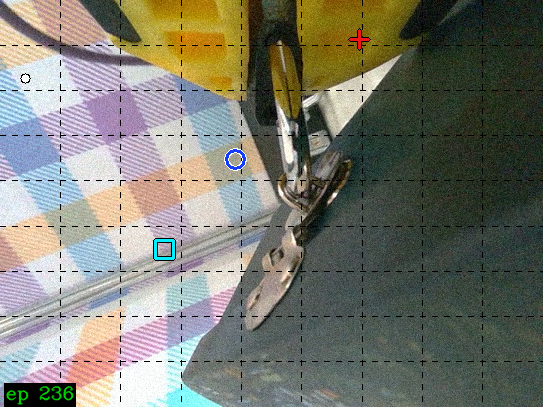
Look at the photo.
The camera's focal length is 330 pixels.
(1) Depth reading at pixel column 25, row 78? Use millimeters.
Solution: 596 mm
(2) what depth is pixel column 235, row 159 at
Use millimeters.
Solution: 760 mm
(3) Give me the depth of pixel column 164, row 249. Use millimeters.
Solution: 784 mm
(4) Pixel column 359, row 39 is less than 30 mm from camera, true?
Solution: no
